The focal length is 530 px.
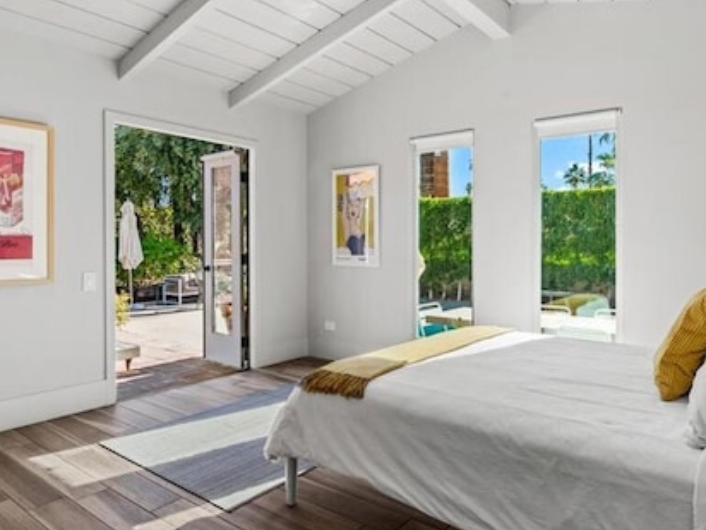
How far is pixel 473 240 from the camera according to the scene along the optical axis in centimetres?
430

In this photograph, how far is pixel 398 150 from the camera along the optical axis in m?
4.77

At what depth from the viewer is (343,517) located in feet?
7.95

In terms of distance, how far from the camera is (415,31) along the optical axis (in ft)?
13.9

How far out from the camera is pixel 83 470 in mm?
3003

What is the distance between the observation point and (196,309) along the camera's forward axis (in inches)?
380

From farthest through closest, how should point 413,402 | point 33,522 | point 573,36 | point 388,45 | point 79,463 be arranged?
point 388,45 → point 573,36 → point 79,463 → point 33,522 → point 413,402

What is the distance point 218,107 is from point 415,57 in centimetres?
180

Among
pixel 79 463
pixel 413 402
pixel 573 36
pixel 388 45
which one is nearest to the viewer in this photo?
pixel 413 402

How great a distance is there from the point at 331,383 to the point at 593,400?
1.07m

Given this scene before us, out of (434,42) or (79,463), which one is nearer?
(79,463)

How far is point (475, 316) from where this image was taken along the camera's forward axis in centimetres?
433

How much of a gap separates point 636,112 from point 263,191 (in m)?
3.28

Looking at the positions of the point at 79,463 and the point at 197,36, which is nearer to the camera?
the point at 79,463

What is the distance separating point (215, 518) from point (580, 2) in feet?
12.9

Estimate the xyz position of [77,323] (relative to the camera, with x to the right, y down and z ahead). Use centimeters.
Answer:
(-194, 41, 399)

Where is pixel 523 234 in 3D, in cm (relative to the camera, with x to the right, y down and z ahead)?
(133, -24, 402)

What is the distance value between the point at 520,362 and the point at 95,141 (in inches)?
132

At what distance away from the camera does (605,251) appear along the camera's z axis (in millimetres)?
3723

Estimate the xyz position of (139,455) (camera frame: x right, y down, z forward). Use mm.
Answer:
(-1196, 1074, 3184)

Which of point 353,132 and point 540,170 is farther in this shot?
point 353,132

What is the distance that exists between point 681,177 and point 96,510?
3.78 m

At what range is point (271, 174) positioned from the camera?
17.1ft
